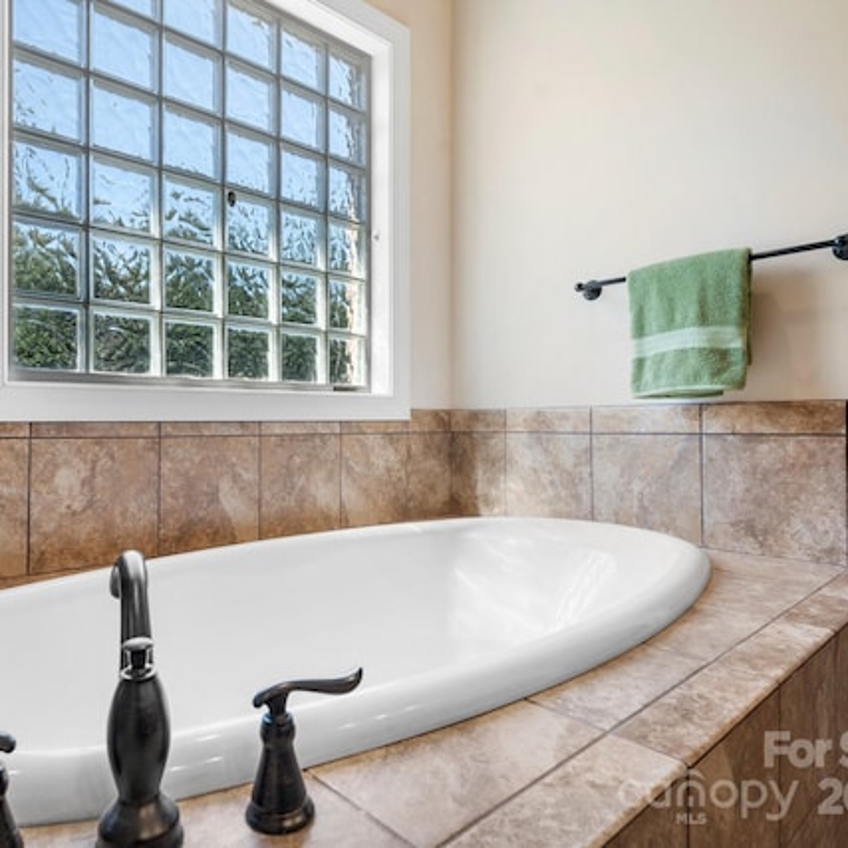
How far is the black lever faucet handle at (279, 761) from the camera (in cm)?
52.3
